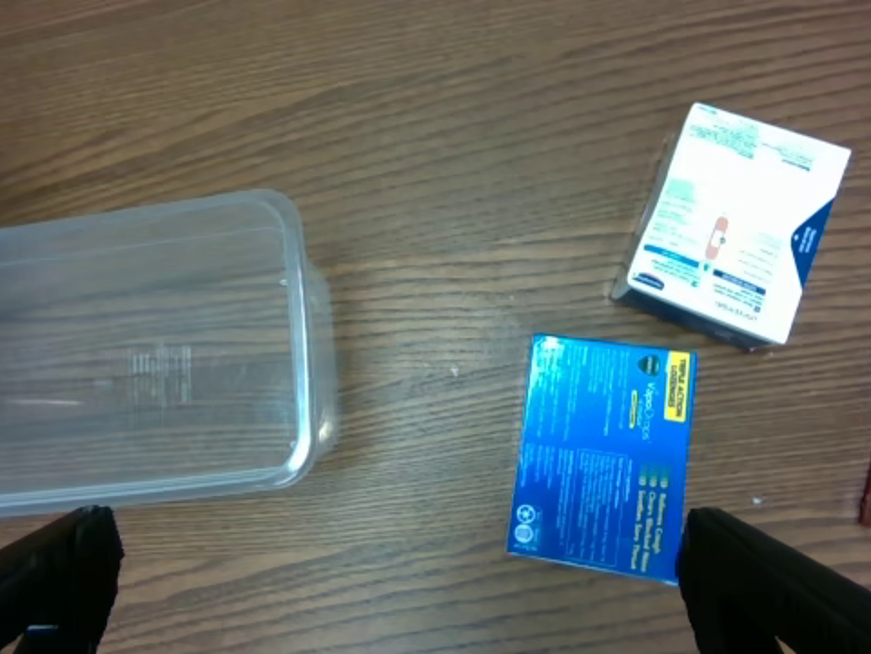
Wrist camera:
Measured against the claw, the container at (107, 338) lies left.
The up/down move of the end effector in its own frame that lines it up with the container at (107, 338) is 9 cm down.
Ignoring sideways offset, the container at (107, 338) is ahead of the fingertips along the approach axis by 26 cm.
